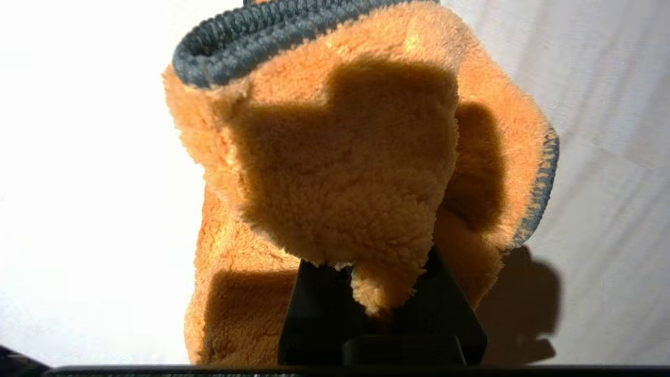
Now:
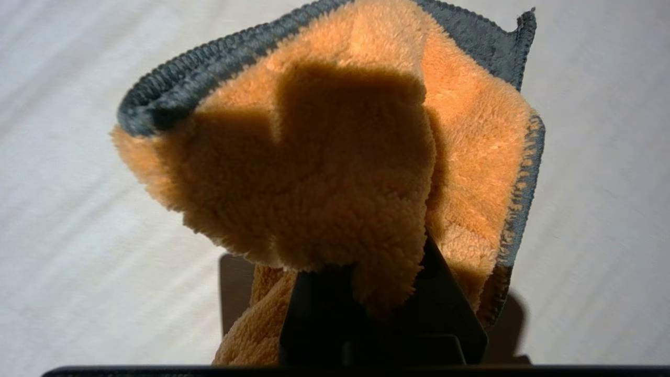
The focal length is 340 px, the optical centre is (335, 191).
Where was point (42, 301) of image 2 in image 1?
out of view
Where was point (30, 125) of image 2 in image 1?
out of view
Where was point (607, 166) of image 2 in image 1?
out of view
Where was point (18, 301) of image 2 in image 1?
out of view
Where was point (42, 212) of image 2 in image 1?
out of view
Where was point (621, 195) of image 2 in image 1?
out of view
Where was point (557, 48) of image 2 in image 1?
out of view
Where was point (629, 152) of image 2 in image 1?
out of view
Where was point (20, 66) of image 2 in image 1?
out of view
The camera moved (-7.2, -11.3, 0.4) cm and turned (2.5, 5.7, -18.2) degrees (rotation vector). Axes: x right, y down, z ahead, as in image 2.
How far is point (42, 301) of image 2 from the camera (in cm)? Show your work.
Match in image 1: out of view, so can't triangulate
Depth by eye ≈ 15.8 cm
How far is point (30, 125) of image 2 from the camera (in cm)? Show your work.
Match in image 1: out of view, so can't triangulate
Depth by eye ≈ 15.2 cm
